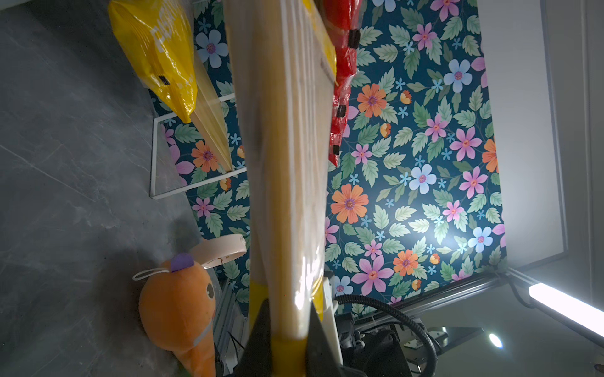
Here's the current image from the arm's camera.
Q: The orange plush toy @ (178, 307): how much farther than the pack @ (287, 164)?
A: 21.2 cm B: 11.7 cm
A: A: 21.2 cm
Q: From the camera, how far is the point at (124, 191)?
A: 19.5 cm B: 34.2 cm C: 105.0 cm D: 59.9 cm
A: B: 34.2 cm
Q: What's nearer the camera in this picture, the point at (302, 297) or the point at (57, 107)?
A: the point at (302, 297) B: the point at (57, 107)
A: A: the point at (302, 297)
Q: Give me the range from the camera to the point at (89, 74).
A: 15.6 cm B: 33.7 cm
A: B: 33.7 cm
